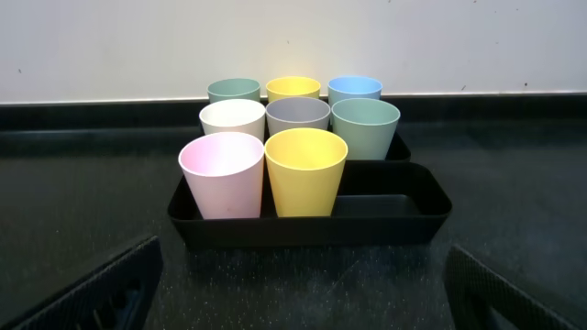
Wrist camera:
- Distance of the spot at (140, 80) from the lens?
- 47.6 cm
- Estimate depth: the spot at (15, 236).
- 31.5 cm
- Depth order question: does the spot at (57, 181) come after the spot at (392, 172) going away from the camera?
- yep
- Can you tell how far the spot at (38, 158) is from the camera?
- 45.0 cm
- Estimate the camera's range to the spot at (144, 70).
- 46.7 cm
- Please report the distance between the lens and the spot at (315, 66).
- 45.8 cm
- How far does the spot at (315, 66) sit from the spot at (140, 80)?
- 28.1 cm
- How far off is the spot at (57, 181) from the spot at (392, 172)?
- 43.1 cm
